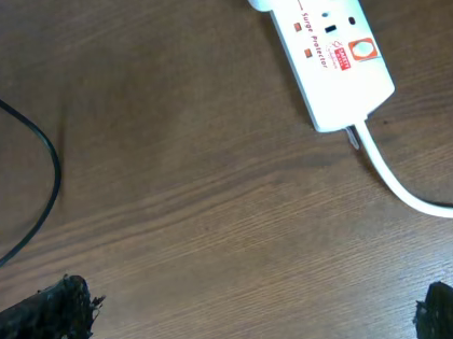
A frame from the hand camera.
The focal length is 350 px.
Question: Give the fingertip-relative position of the white elongated power strip at x=311, y=2, gripper frame. Use a full sentence.
Answer: From the current fingertip position, the white elongated power strip at x=311, y=2 is reached by moving 1.5 in right, 3.0 in up and 8.8 in forward.

